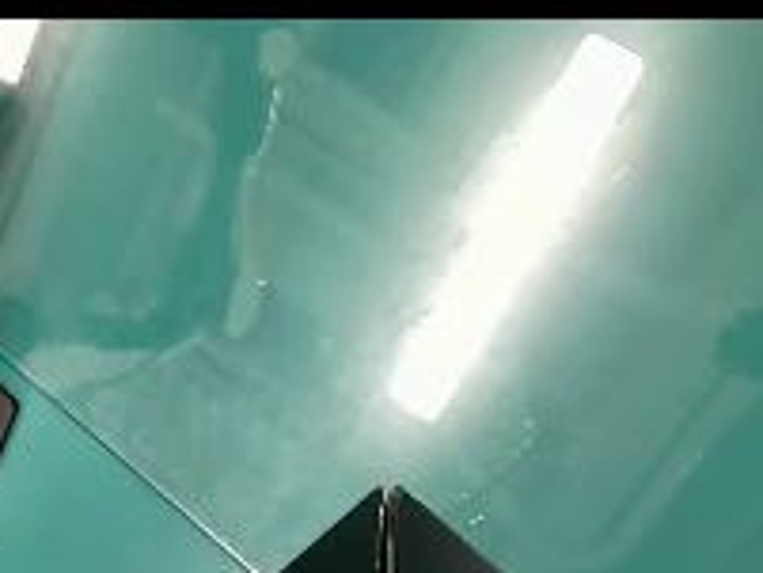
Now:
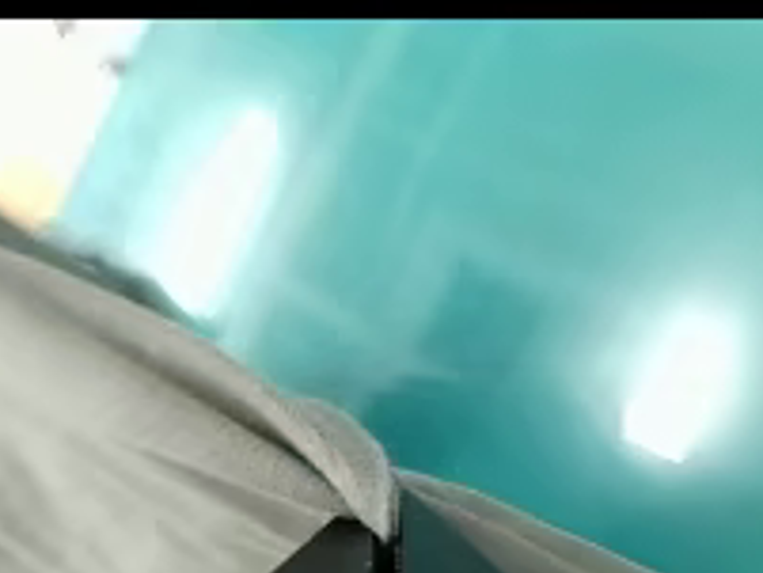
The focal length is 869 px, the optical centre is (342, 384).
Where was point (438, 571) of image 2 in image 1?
on the gripper
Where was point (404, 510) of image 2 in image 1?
on the gripper
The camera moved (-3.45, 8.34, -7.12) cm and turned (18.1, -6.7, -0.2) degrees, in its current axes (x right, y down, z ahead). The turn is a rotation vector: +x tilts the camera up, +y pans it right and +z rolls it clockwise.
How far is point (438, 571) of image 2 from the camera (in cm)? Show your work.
In image 1: it moves with the camera, so can't triangulate
Depth ≈ 13.0 cm
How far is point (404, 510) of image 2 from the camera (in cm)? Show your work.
In image 1: it moves with the camera, so can't triangulate
Depth ≈ 15.7 cm
